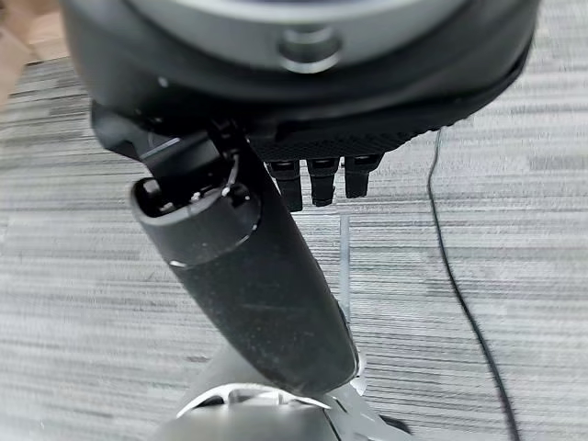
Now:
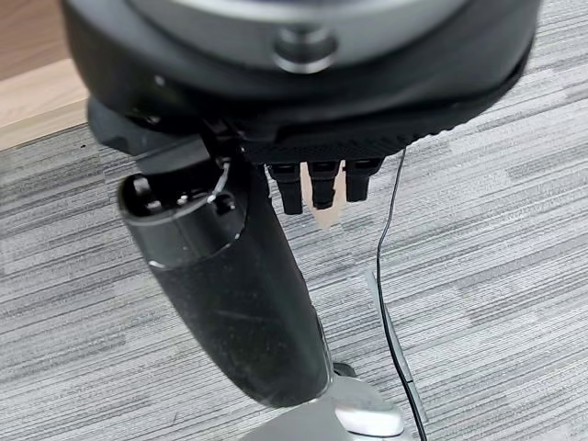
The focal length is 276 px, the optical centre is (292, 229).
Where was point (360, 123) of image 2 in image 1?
on the gripper
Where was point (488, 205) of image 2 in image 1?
[493, 186]
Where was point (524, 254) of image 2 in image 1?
[515, 245]
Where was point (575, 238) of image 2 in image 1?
[587, 248]
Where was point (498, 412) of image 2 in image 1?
[427, 386]
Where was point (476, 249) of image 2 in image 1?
[462, 225]
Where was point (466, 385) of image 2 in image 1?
[400, 347]
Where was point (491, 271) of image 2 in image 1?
[470, 250]
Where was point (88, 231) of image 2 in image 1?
hidden
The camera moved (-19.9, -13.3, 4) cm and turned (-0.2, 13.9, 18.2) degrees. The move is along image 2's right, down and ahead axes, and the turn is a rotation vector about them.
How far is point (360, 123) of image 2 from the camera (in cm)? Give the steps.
In image 1: it moves with the camera, so can't triangulate
Depth ≈ 5.2 cm
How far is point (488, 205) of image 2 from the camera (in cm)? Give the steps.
In image 1: (493, 186)
Lens distortion: small
Corrected for the turn = (493, 186) rotated by (0.2, -13.9, -18.2) degrees = (386, 147)
Disparity in x = 386 − 488 = -102 px
Pixels from centre = 386 − 292 = 94 px
Depth = (focal length × move right − pixels from centre × move ahead) ÷ disparity = (276 × (-19.9) − 94 × 4) ÷ (-102) = (-5492.4 − 376) ÷ (-102) = -5868.4 ÷ (-102) = 57.5 cm
